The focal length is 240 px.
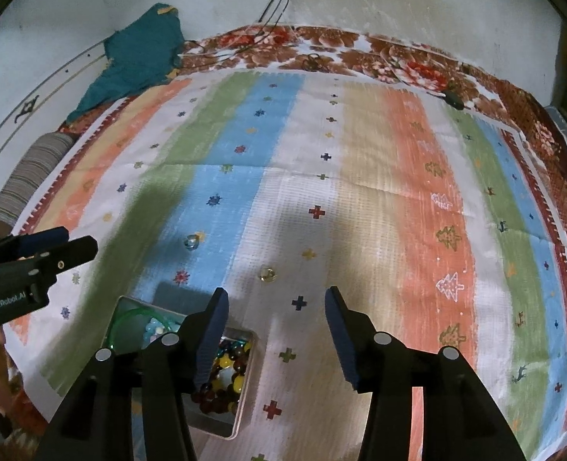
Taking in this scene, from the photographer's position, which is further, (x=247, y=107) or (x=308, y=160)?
(x=247, y=107)

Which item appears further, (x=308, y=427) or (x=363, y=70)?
(x=363, y=70)

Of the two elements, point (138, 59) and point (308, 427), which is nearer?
point (308, 427)

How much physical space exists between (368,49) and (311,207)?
678 millimetres

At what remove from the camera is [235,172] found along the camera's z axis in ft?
1.123

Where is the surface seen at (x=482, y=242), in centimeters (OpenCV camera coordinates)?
(29.6, 1.5, 26.3)

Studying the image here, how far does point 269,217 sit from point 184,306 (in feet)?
0.487

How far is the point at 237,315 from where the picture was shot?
0.776 ft

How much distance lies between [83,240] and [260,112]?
15.97 inches

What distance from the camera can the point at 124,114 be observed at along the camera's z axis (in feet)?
1.688

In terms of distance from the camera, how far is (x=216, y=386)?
18.7cm

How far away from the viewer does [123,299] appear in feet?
0.597

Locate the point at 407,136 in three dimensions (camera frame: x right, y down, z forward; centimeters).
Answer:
(23.4, -17.9, 38.4)

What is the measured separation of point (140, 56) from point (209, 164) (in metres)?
0.723

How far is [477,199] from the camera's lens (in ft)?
0.998

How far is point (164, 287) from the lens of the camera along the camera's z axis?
0.832ft

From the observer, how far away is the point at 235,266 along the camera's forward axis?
26.6cm
